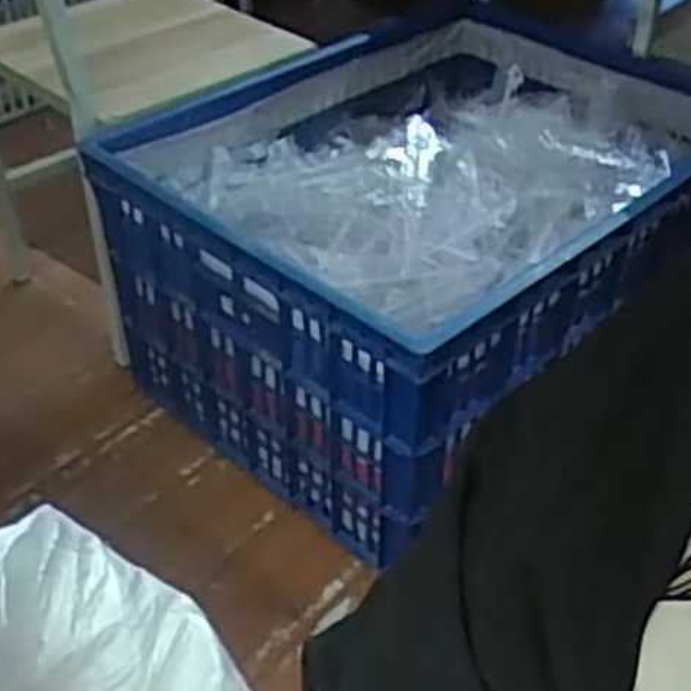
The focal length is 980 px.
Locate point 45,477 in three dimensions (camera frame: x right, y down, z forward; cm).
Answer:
(-41.6, 18.4, 137.4)

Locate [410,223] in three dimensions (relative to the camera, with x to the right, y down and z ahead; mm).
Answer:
(76, -142, 1144)

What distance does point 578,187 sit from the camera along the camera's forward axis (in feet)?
3.981

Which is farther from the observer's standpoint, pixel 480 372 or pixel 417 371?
pixel 480 372

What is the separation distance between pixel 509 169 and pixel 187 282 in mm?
430

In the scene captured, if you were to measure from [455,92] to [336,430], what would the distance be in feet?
2.385

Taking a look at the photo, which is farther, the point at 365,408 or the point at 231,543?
the point at 231,543

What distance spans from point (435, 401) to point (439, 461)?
8.4cm

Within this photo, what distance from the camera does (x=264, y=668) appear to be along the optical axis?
1.153 meters

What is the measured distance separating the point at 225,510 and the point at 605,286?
1.950 feet

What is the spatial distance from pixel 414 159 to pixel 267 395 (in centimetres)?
35.3

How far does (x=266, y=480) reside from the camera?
1.374 meters

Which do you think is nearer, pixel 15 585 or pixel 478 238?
pixel 15 585

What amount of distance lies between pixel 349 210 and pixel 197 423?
1.407 feet

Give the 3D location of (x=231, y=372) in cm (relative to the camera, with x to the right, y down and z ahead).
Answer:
(-15.1, 3.6, 130.0)

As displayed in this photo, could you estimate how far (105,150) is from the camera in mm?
1242

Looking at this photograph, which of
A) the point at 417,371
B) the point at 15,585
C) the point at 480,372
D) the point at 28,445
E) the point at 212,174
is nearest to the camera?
the point at 15,585

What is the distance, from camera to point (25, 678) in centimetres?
63.4

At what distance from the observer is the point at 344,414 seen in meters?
1.154

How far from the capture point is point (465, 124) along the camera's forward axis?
4.324 feet

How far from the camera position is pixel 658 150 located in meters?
1.311

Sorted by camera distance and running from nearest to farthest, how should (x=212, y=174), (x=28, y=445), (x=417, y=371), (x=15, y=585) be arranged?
(x=15, y=585), (x=417, y=371), (x=212, y=174), (x=28, y=445)

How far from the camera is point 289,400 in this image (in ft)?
4.022
